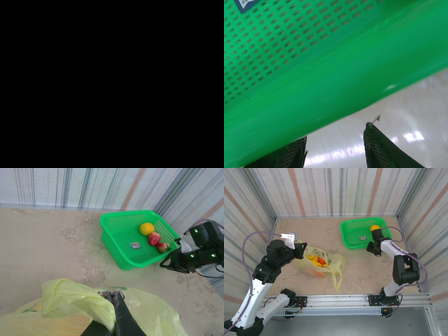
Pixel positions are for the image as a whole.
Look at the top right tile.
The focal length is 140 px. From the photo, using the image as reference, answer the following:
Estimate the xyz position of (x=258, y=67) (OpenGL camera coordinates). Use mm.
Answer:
(-95, 20, -170)

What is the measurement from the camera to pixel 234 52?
17.3 centimetres

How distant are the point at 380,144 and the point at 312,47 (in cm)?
12.2

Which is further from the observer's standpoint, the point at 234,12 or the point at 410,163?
the point at 234,12

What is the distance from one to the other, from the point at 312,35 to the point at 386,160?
0.138 meters

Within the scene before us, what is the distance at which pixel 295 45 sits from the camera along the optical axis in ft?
0.521

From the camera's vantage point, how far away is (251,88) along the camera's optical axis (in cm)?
17.3

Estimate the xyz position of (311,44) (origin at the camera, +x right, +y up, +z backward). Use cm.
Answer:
(-2.7, 4.4, -15.6)

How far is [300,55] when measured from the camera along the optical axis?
0.519 feet

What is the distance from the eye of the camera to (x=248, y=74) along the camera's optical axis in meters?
0.172

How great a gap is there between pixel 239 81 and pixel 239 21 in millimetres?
74

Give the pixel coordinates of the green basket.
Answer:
[328, 70]

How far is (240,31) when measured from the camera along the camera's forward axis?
0.170m

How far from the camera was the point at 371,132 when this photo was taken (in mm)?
81

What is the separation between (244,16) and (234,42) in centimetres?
3.5

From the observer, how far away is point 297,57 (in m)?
0.159
